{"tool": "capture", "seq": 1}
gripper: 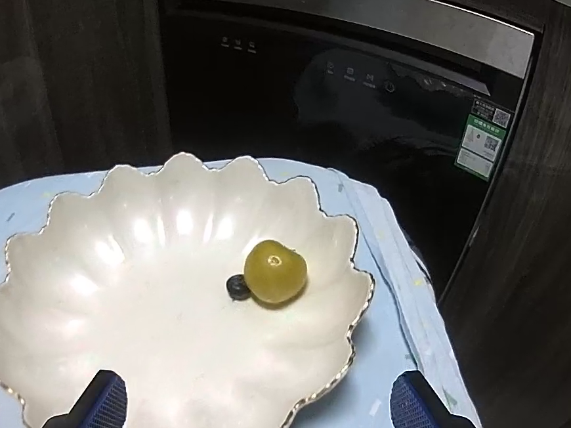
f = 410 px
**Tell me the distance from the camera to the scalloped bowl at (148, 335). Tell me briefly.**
The depth is 30.7 cm.

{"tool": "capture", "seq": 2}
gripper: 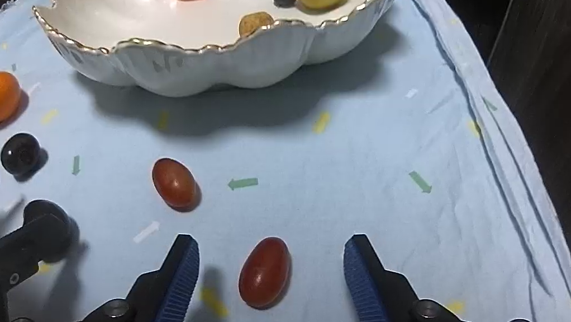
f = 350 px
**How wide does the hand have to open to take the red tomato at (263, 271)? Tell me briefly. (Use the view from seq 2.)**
Looks like 2.0 cm.

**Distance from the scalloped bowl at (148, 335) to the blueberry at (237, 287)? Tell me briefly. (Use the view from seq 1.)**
The distance is about 8.0 cm.

